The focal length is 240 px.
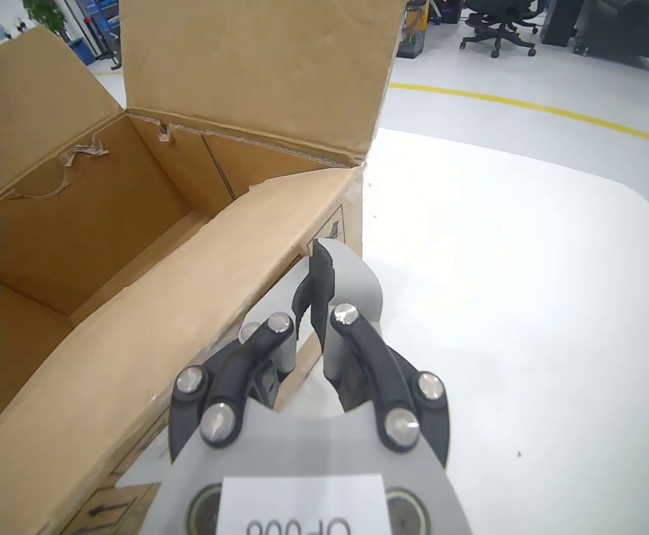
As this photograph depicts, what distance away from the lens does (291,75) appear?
0.525 ft

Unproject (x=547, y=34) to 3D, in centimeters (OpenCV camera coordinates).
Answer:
(213.1, -206.2, 190.1)

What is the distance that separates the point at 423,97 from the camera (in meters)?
1.69

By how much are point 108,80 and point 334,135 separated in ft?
16.10

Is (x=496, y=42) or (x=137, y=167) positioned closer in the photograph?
(x=137, y=167)

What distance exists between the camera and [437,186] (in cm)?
33.8

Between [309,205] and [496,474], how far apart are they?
0.24m

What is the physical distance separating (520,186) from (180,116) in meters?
0.42

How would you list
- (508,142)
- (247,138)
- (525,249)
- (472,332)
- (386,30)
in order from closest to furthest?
(386,30) → (247,138) → (472,332) → (525,249) → (508,142)

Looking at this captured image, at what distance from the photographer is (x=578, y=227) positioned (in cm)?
26.7

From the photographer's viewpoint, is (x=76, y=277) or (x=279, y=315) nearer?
(x=279, y=315)

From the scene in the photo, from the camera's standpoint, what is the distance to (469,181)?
33.3 centimetres

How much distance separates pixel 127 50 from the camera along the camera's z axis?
0.785 feet

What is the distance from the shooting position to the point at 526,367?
0.666 ft

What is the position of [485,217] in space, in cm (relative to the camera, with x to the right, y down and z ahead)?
(21.4, -5.3, 29.6)

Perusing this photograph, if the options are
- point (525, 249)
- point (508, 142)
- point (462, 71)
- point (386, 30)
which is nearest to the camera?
point (386, 30)

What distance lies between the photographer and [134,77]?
0.25m

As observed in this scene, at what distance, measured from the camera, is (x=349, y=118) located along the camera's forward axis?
0.15m

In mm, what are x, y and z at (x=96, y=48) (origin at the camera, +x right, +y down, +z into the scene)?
(-3842, -3706, 3831)

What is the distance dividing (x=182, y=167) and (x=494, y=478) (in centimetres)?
41.9

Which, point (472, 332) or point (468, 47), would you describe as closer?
point (472, 332)

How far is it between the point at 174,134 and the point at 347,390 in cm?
28.2

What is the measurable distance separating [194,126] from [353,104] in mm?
160
